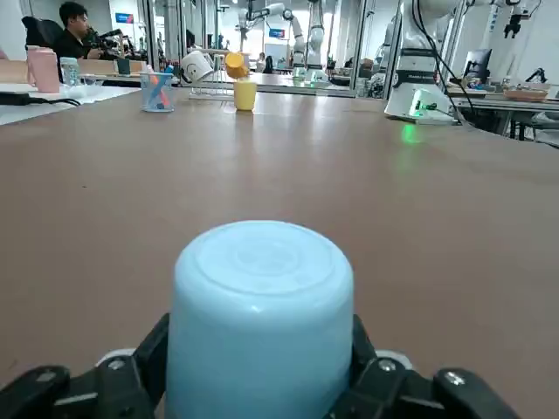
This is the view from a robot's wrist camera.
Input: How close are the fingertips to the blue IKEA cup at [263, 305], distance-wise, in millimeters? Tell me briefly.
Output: Estimated at 69mm.
